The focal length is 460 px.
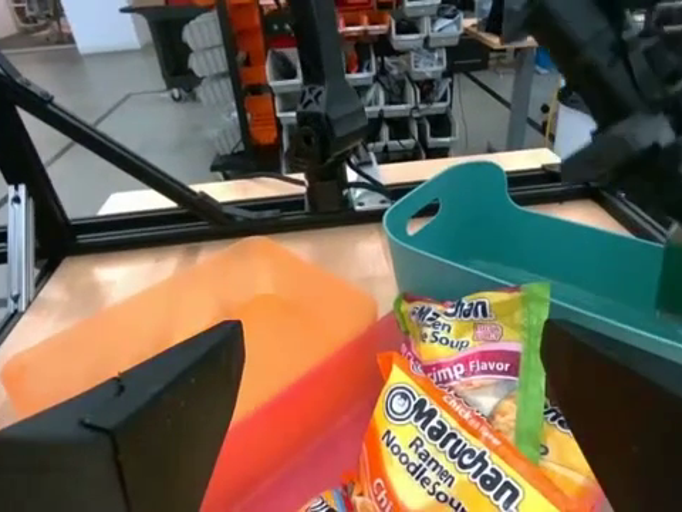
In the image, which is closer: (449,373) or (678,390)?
(678,390)

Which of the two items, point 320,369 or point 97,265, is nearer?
point 320,369

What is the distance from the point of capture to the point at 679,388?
0.068 metres

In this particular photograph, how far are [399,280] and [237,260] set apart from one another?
19.5 cm

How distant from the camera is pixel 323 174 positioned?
0.585 m

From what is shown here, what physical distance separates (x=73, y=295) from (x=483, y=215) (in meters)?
0.479

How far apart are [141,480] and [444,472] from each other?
212mm

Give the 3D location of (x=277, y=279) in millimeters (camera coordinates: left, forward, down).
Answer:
(68, 497, 25)

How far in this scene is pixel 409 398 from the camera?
27.0 cm

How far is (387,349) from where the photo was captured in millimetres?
375

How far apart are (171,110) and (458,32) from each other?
8.871ft

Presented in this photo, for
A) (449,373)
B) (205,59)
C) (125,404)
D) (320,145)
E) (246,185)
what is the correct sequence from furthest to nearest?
(205,59)
(246,185)
(320,145)
(449,373)
(125,404)

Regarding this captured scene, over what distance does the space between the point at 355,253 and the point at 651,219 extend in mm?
353

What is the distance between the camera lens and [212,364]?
0.087 metres

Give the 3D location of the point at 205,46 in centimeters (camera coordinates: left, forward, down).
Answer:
(69.4, 234.2, -107.3)

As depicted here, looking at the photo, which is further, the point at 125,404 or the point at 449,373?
the point at 449,373

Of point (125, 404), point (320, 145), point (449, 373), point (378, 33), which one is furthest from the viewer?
point (378, 33)

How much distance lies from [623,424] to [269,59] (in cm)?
226.4

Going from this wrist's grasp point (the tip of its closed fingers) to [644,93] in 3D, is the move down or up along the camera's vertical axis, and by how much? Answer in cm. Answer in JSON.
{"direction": "up", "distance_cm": 12.7}

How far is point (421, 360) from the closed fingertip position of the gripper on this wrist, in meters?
0.200

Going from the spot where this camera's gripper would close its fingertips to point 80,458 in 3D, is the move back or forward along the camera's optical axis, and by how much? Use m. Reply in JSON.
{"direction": "back", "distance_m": 0.057}

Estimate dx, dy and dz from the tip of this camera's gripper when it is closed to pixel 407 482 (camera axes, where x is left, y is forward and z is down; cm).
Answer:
(-2.4, 14.0, 10.5)

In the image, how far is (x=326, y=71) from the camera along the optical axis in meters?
0.513

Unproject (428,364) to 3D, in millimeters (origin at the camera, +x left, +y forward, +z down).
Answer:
(-56, 292, 70)

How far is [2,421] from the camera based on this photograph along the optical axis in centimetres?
39.6

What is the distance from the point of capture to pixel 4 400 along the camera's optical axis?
1.366 feet

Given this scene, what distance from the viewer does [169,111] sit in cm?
376.8
